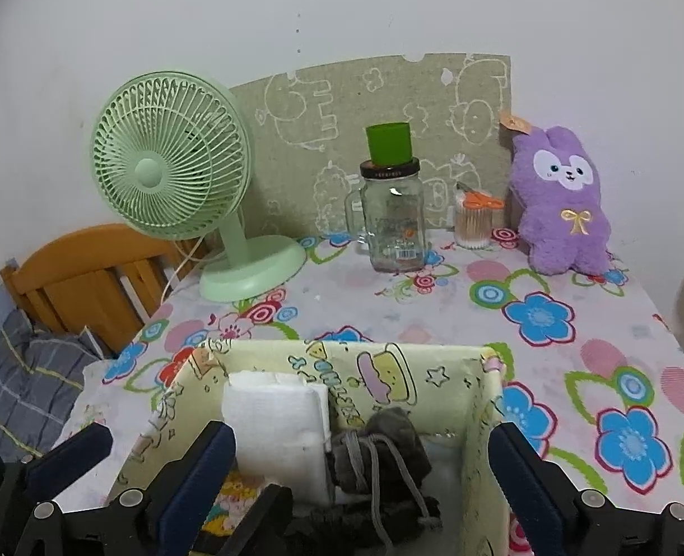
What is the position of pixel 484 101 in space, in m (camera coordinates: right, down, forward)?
(0.202, -0.268, 0.431)

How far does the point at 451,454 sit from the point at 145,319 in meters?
0.844

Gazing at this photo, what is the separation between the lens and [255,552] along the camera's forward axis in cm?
6.9

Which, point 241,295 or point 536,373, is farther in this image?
point 241,295

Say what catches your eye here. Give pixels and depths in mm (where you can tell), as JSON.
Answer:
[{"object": "floral-clothed table", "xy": [577, 341], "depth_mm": 284}, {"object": "fabric bin", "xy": [480, 452]}]

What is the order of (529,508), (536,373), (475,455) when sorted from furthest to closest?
1. (536,373)
2. (475,455)
3. (529,508)

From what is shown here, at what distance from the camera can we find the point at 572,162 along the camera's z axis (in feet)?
1.222

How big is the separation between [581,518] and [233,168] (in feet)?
1.283

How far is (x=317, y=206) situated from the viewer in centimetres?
57.3

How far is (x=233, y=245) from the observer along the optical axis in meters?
0.492

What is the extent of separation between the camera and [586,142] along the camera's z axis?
1.360 feet

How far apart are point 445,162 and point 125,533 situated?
0.543 metres

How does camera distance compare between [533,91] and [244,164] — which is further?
[533,91]

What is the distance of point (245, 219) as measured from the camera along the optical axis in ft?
1.991

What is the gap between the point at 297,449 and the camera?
0.189 metres

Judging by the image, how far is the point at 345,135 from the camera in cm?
50.3

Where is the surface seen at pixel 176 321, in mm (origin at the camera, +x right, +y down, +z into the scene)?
(-235, 55, 447)

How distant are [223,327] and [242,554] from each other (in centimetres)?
36.9
